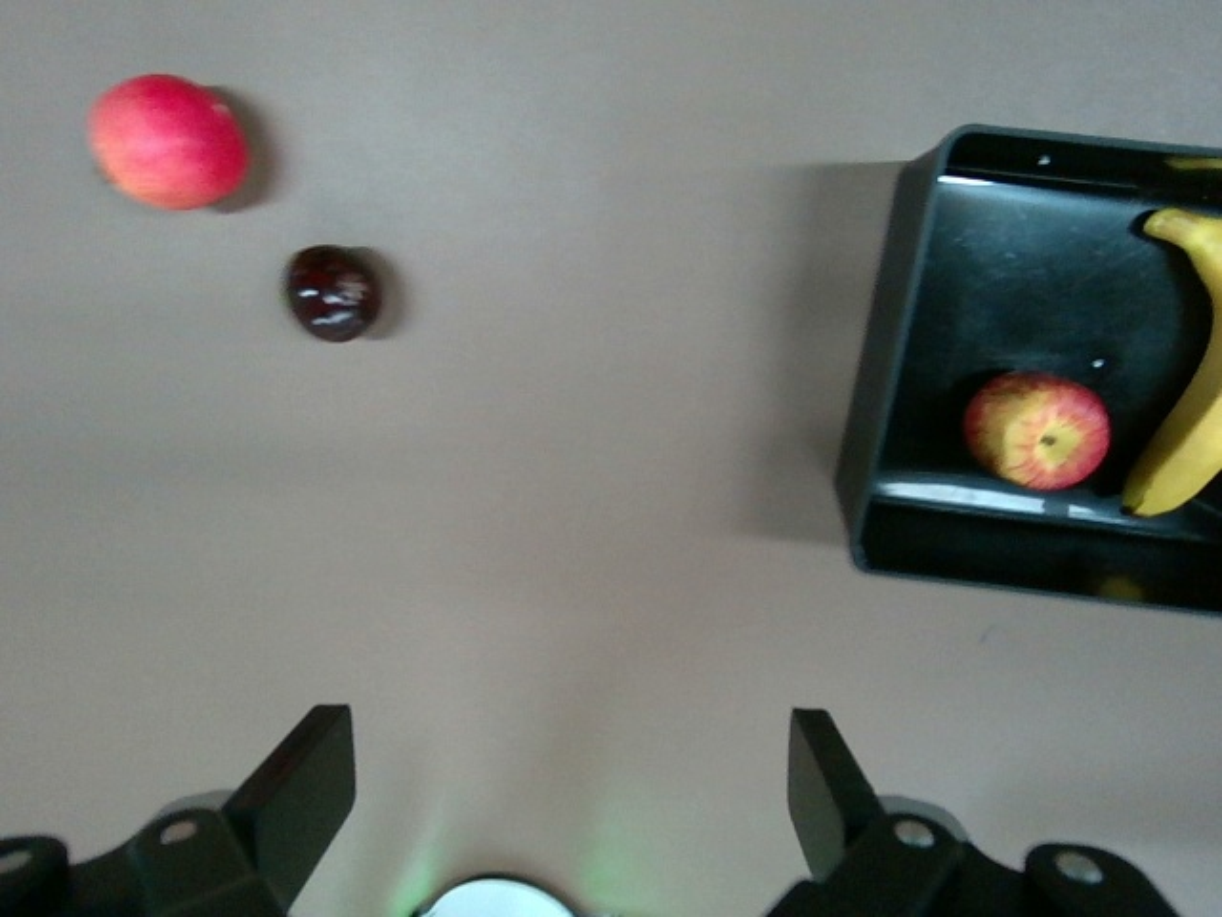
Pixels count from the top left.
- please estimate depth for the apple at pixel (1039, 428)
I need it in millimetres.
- ~427 mm
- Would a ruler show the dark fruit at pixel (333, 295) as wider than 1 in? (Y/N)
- Y
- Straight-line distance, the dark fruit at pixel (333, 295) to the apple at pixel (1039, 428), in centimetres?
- ~43 cm
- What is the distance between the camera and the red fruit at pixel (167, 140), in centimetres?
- ~42 cm
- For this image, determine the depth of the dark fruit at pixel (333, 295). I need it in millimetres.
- ~454 mm
